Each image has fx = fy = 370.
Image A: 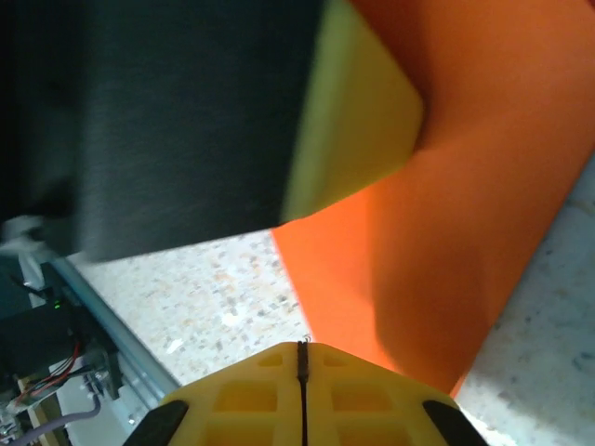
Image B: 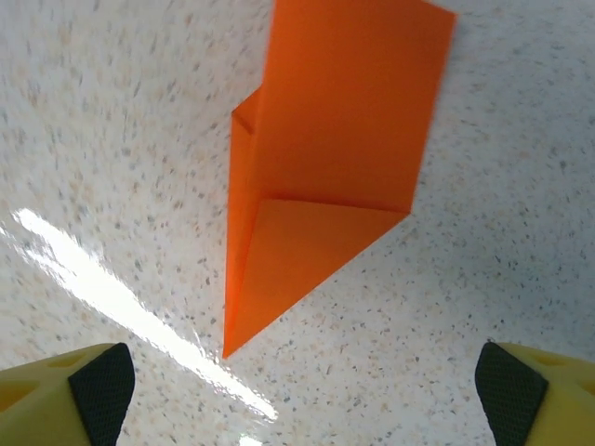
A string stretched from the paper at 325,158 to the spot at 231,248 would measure 6.9 centimeters.
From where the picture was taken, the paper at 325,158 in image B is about 18.5 centimeters away.
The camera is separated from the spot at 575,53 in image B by 21.1 centimeters.
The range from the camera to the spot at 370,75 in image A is 6.2 centimeters.
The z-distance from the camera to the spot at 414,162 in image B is 20.6 centimeters.
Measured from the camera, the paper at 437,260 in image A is 9.1 centimeters away.
